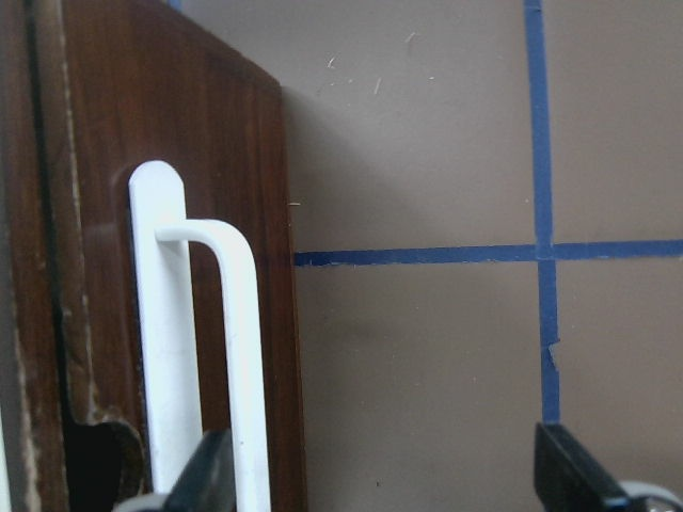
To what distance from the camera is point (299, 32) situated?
325 mm

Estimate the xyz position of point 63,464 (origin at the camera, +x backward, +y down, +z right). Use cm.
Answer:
(-14.8, 6.4, -8.6)

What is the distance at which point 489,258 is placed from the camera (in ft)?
0.987

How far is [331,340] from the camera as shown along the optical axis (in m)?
0.332

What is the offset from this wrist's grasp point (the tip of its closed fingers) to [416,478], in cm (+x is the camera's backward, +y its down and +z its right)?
(-16.2, 8.7, 3.4)

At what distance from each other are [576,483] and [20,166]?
0.555ft

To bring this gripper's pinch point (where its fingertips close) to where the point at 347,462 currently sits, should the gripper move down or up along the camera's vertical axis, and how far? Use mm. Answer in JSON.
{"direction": "down", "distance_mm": 82}

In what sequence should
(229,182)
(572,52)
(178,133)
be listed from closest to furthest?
(178,133), (229,182), (572,52)

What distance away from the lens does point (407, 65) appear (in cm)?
30.7

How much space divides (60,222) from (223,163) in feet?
0.325

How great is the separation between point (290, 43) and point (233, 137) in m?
0.116

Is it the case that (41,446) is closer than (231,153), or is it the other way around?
(41,446)

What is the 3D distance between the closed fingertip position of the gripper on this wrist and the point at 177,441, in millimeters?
76

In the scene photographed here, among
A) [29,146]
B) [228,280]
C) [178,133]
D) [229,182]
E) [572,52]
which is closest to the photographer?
[29,146]

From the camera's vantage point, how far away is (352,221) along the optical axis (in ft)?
1.059

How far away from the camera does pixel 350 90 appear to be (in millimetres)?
318

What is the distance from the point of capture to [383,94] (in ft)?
1.024

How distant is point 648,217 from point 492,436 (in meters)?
0.159

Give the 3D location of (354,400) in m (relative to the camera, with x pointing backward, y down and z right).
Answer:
(-0.330, 0.099, 0.005)

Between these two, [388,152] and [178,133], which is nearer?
[178,133]

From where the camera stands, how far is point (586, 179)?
0.928ft

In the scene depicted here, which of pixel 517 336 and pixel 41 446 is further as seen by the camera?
pixel 517 336

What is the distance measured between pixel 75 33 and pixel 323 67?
195 millimetres

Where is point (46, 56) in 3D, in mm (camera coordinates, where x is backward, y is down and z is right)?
(-143, -57, -88)

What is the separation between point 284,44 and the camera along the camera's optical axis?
32.8 cm

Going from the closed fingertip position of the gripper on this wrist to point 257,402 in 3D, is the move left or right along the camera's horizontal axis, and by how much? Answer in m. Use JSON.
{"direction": "left", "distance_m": 0.042}

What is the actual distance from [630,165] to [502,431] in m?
0.174
